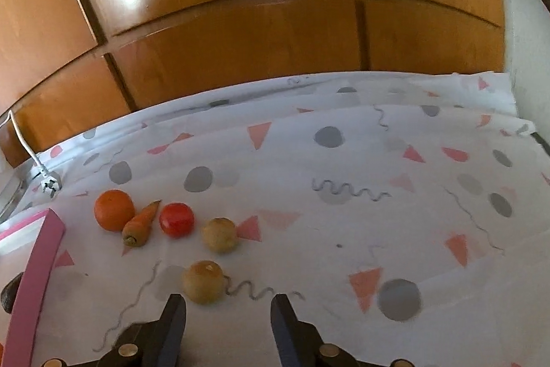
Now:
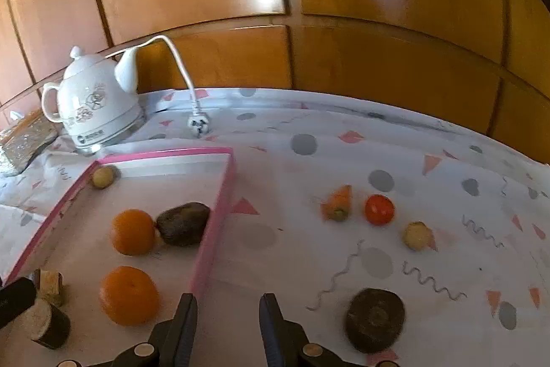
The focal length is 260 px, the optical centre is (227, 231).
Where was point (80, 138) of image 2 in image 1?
out of view
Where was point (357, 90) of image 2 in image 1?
[191, 86]
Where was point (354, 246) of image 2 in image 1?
[148, 272]
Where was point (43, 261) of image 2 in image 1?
out of view
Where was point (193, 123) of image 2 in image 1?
[45, 185]
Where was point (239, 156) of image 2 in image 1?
[66, 210]
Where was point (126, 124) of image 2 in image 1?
[7, 200]
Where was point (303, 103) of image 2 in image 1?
[143, 122]
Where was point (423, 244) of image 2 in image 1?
[228, 243]
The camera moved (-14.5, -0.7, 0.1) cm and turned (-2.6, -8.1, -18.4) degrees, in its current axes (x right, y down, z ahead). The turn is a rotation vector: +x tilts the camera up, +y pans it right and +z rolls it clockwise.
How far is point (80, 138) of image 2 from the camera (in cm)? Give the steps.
In image 1: out of view, so can't triangulate
Depth by eye ≈ 38.8 cm
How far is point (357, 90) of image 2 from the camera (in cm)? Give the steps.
In image 1: (191, 86)
Lens distortion: too large to triangulate
Depth by eye ≈ 34.4 cm
